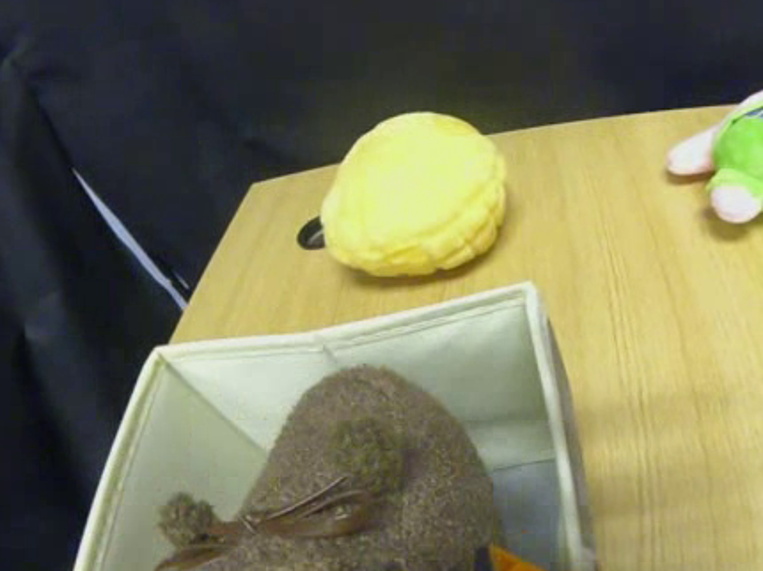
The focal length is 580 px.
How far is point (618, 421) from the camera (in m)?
0.36
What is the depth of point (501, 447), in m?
0.31
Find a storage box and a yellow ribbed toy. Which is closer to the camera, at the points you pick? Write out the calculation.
Storage box: at (467, 348), depth: about 25.3 cm
Yellow ribbed toy: at (412, 206), depth: about 43.6 cm
Depths: 25.3 < 43.6
Closer: storage box
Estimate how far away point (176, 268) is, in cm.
94.9
